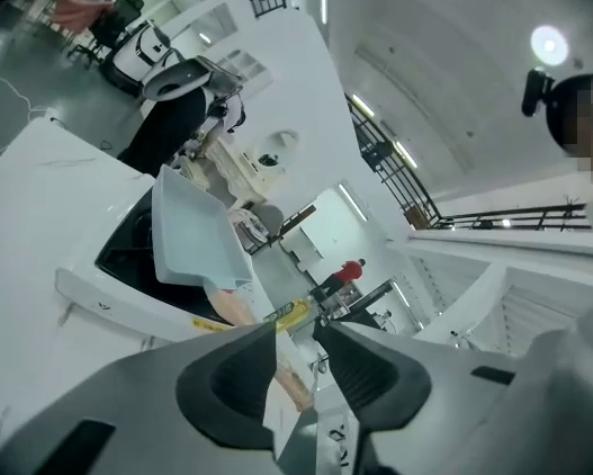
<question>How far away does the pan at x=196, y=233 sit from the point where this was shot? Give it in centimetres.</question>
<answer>27 cm</answer>
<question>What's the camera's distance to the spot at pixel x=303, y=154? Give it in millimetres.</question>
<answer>2125 mm</answer>
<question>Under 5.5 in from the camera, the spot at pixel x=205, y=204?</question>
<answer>no</answer>
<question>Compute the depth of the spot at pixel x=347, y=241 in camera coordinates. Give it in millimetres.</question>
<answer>4596 mm</answer>
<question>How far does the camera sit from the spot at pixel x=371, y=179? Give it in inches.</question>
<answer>144 in</answer>
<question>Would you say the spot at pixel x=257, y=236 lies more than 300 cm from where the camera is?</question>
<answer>no</answer>
